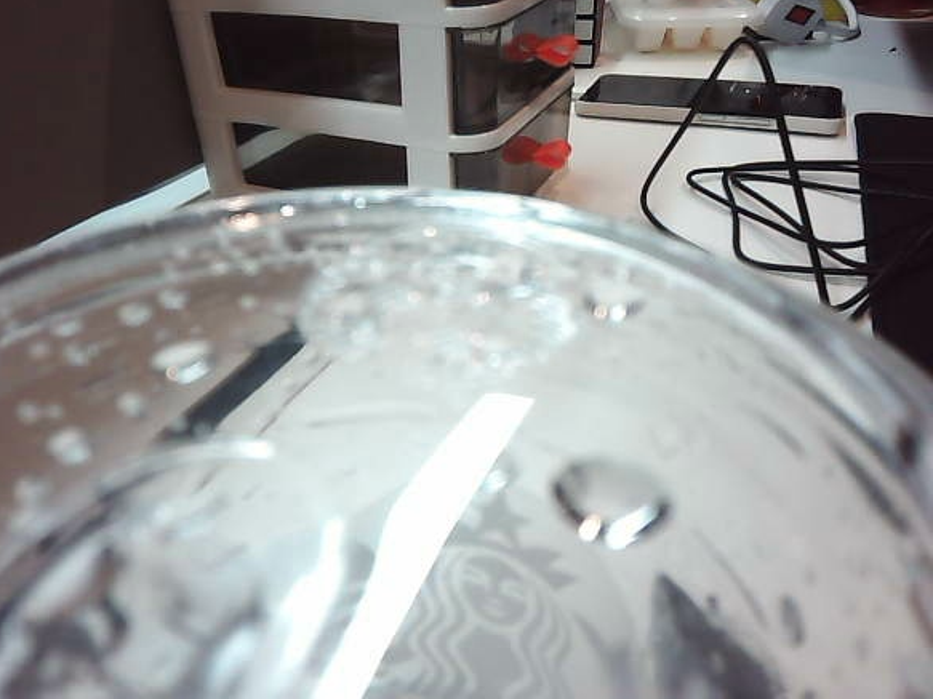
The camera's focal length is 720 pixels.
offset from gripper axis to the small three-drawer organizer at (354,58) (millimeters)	27 to the left, 25 up
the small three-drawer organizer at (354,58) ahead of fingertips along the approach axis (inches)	10.3
